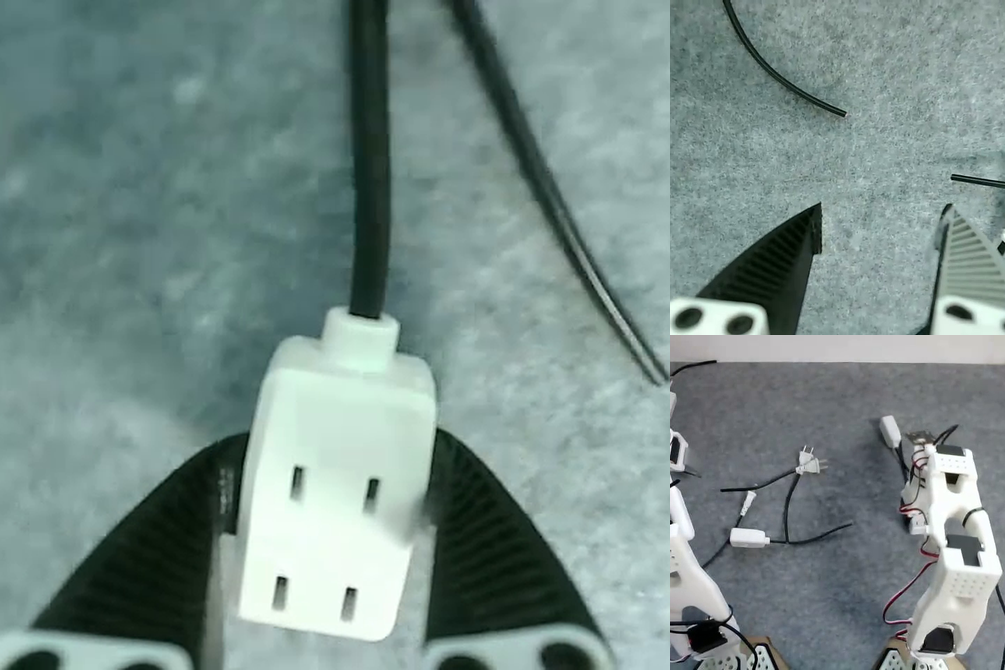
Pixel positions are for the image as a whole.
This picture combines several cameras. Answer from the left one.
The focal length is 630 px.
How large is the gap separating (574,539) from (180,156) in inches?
4.25

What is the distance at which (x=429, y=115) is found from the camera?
9.2cm

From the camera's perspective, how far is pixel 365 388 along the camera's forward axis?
0.095m

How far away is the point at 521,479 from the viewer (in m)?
0.125

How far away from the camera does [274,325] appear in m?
0.111

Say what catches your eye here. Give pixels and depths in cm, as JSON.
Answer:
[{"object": "white outlet socket", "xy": [333, 517], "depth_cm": 10.1}]

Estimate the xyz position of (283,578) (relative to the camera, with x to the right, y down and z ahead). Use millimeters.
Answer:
(-9, 42, 109)

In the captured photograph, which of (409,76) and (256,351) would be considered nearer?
(409,76)

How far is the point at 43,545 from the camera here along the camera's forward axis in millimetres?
145

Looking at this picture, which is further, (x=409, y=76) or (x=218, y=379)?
(x=218, y=379)

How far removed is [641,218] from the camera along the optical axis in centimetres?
9.7

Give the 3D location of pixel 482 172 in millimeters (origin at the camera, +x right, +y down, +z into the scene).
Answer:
(23, -25, 96)

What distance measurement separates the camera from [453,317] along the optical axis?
0.108 meters

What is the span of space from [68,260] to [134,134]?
26 millimetres

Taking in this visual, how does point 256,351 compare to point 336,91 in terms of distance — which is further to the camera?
point 256,351

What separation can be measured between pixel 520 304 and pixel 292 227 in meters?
0.041

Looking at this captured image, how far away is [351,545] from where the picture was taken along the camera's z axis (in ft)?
0.338

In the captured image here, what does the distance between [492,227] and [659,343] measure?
3.7 cm
